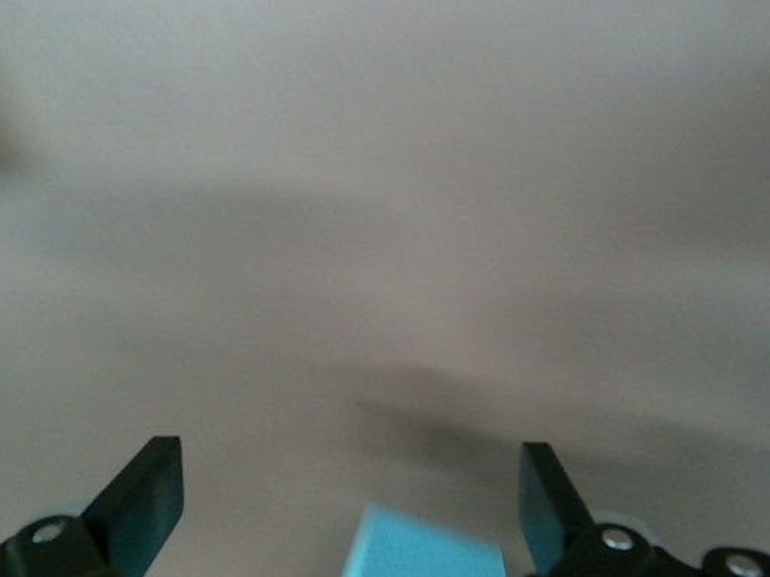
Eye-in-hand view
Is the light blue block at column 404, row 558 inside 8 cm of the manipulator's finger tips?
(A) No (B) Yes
(B) Yes
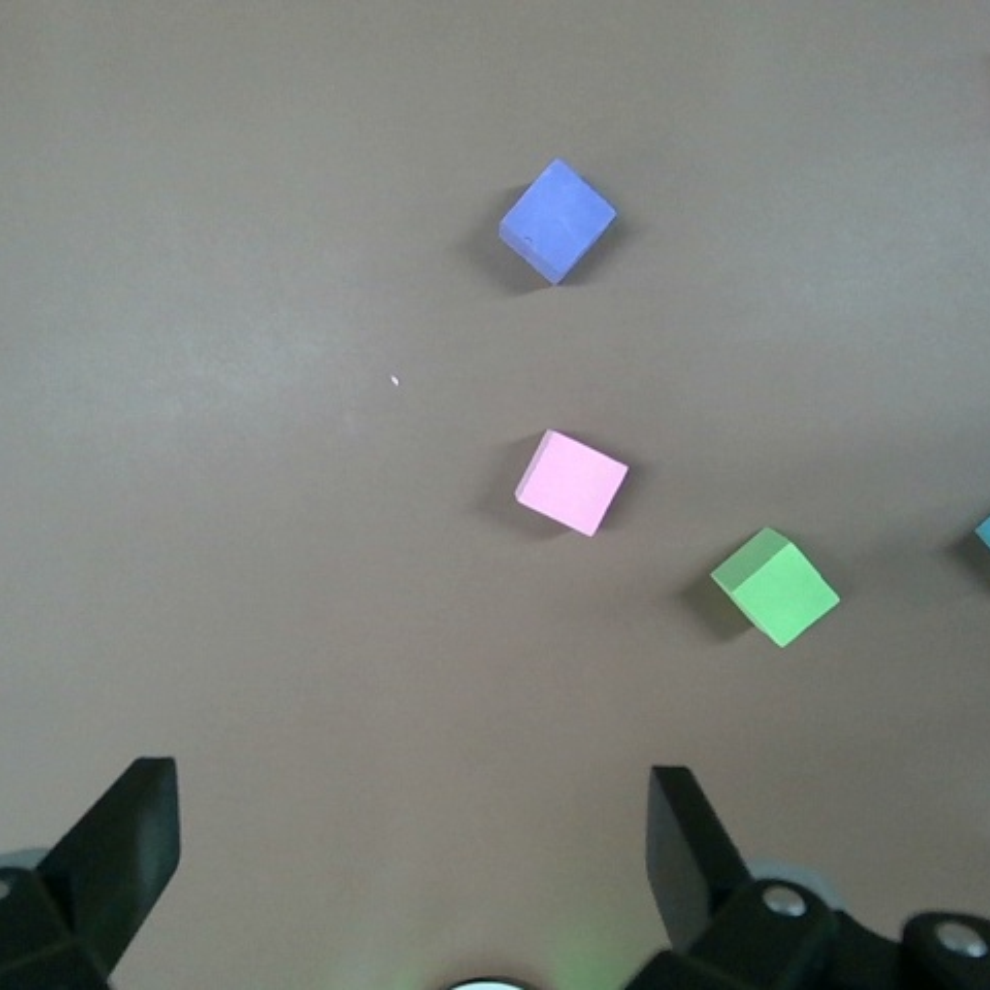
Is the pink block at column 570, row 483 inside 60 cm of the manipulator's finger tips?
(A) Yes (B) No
(A) Yes
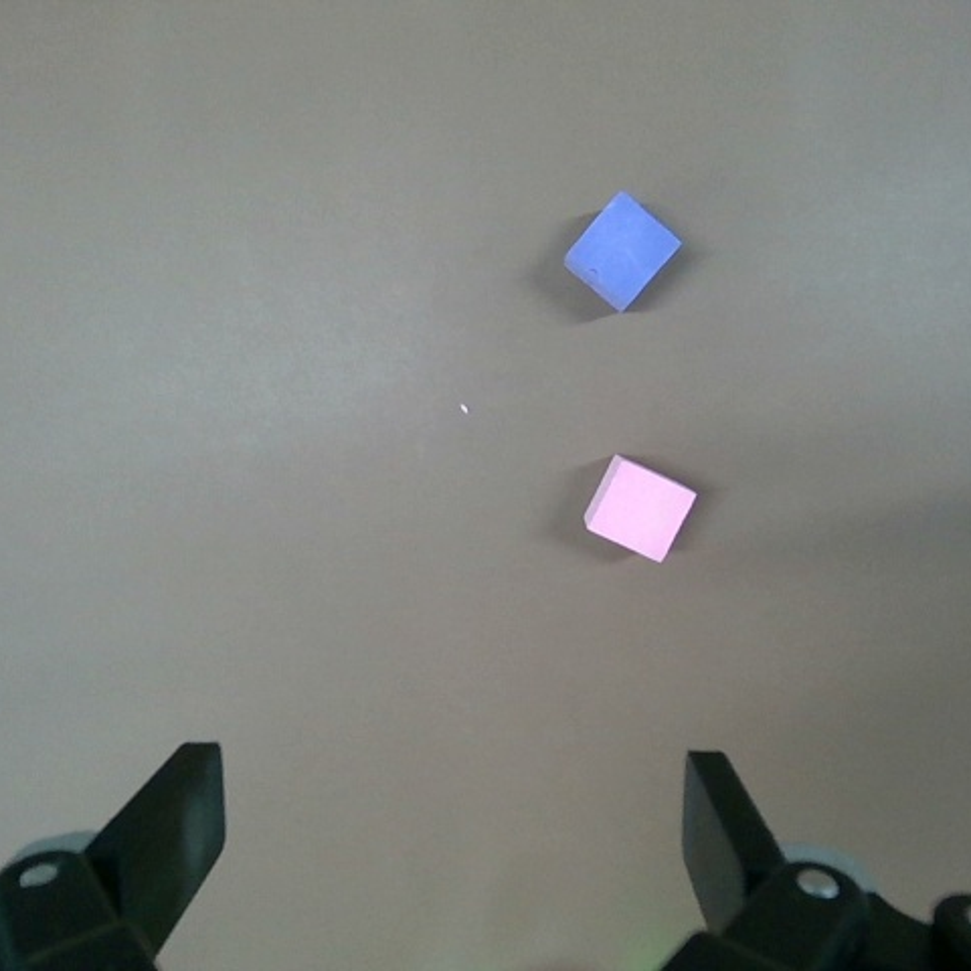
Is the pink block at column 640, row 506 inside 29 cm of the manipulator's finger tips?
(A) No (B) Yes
(A) No
